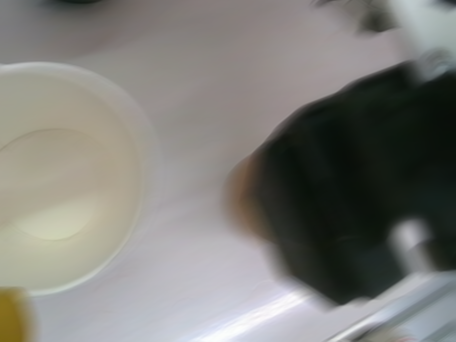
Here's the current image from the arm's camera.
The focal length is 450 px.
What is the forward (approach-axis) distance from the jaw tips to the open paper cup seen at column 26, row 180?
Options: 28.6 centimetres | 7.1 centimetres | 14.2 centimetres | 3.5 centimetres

14.2 centimetres

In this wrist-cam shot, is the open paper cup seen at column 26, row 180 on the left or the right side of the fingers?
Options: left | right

left

